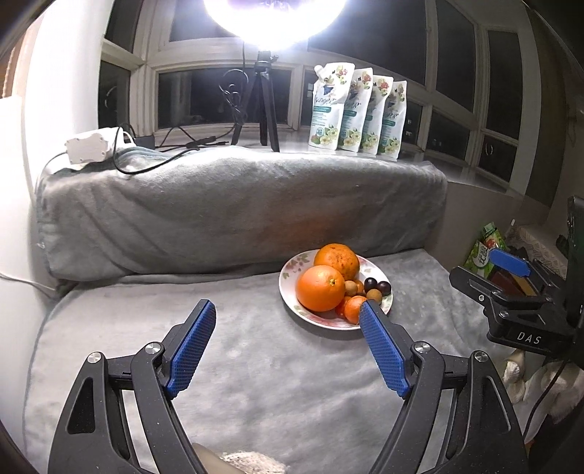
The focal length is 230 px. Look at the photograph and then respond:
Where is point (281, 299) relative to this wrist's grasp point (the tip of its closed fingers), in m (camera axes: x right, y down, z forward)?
(-0.010, 0.052, 0.208)

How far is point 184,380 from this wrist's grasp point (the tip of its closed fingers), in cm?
7.6

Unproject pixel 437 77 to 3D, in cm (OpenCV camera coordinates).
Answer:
(100.9, -111.1, 93.7)

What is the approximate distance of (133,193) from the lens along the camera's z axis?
254 millimetres

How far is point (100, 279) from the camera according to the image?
296 millimetres

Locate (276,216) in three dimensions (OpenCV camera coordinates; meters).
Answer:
(-0.017, -0.039, 0.328)

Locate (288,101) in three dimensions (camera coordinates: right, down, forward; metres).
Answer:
(0.006, -0.678, 0.930)

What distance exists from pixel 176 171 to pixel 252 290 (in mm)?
213

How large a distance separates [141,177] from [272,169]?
186 mm

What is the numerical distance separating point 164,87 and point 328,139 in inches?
33.70

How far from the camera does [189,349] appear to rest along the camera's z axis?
0.265ft

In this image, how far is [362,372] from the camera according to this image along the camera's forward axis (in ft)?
0.771

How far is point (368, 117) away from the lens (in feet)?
1.578

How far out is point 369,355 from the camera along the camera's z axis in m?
0.256

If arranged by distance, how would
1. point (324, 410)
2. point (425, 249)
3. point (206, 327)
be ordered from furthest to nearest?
point (425, 249) → point (324, 410) → point (206, 327)

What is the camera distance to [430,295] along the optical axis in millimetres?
352

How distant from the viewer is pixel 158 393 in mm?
51

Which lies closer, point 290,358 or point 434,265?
point 290,358

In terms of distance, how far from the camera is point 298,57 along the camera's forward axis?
77.5 cm

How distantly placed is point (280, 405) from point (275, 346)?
82 millimetres

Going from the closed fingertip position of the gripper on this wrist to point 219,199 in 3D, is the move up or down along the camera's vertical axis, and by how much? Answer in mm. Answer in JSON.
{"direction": "up", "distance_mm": 93}

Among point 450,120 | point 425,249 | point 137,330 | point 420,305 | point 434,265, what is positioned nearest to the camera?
point 137,330

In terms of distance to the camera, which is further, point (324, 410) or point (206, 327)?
point (324, 410)

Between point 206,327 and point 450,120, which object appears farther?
point 450,120

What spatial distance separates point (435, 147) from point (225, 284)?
1645 millimetres

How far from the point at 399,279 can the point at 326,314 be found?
7.11 inches

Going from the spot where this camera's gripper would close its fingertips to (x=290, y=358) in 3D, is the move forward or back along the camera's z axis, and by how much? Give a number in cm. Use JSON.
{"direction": "forward", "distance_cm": 12.3}
